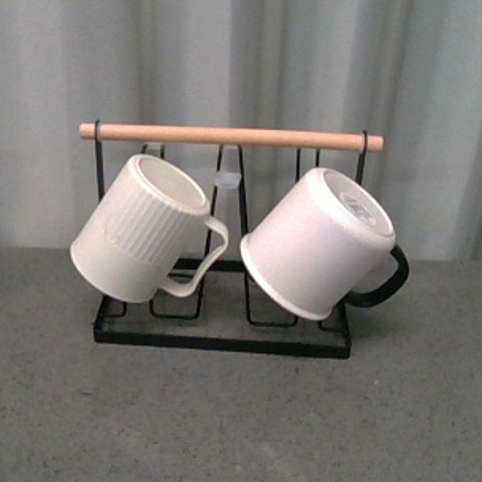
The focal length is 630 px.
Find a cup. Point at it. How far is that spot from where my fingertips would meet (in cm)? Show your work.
Where the fingertips would meet: pixel (230, 400), depth ≈ 10.0 cm
Cup: pixel (127, 249), depth ≈ 48.8 cm
Forward = object depth - fingertip depth = 48.8 - 10.0 = 38.8 cm
Right of the fingertips ≈ -4.9 cm
Down from the fingertips ≈ -2.9 cm
Total distance = sqrt(forward^2 + right^2 + down^2) = sqrt(38.8^2 + (-4.9)^2 + (-2.9)^2) = 39.2 cm
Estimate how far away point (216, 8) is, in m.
0.574
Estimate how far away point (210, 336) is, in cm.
56.2
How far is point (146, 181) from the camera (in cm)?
47.2
